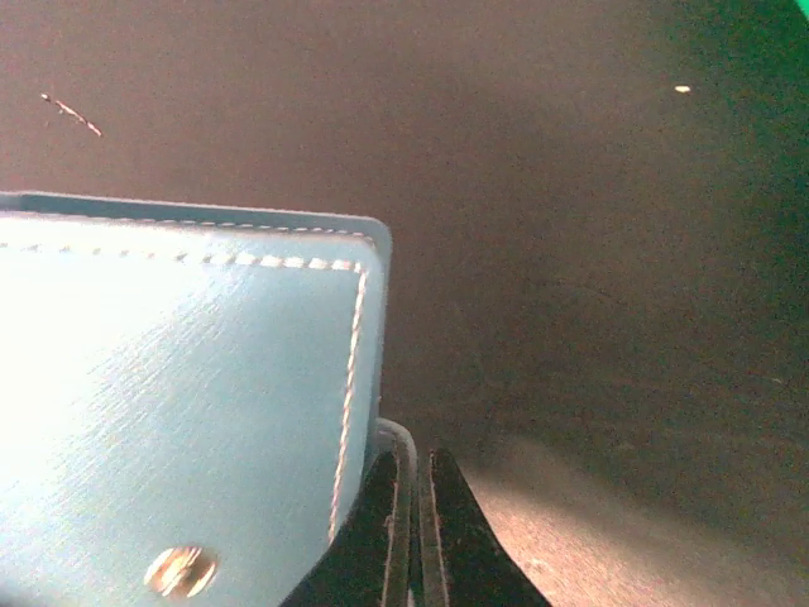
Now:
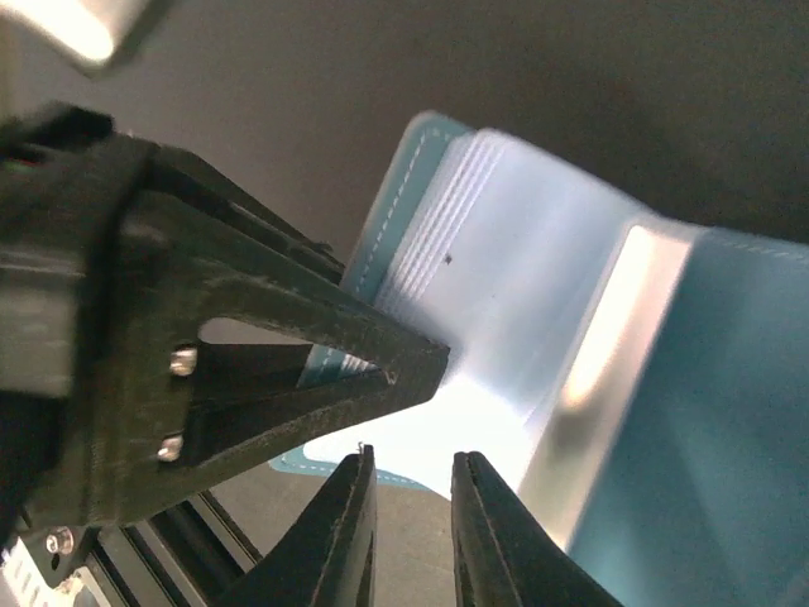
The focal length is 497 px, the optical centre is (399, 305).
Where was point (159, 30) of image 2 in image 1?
out of view
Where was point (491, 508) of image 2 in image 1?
on the gripper
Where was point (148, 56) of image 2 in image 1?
out of view
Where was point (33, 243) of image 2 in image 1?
moved
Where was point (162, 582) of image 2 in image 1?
out of view
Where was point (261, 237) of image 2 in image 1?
moved
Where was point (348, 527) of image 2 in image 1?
on the gripper
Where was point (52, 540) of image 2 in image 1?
out of view
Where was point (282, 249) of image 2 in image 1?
moved
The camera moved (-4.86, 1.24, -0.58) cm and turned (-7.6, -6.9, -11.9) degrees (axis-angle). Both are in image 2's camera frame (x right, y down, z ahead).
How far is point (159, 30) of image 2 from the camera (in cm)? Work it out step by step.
Same point in image 1: out of view, so can't triangulate
Depth ≈ 24.3 cm
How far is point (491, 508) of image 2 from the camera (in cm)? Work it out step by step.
Same point in image 1: it moves with the camera, so can't triangulate
Depth ≈ 7.1 cm
